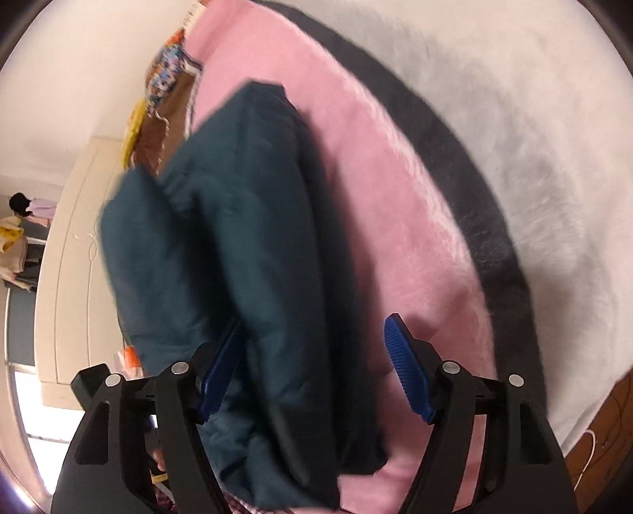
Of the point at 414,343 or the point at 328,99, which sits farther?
the point at 328,99

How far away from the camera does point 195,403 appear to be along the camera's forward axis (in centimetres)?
6.1

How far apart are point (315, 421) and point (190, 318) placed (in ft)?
0.26

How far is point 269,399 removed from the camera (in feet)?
0.32

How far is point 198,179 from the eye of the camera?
13.5 centimetres

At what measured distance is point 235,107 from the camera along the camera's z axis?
5.44 inches

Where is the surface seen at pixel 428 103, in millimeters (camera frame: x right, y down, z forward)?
(71, -100, 121)

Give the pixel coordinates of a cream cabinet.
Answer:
(75, 257)

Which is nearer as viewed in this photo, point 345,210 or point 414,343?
point 414,343

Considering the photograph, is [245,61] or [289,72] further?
[245,61]

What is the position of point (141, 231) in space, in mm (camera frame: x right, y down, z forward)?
(-97, -16, 112)

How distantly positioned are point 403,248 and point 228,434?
13.9cm

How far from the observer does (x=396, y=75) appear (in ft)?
0.45

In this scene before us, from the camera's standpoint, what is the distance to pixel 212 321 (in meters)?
0.11

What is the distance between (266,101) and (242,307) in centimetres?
13.6

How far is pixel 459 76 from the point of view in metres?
0.10

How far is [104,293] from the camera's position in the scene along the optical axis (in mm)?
828

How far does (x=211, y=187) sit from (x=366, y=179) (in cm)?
9.6
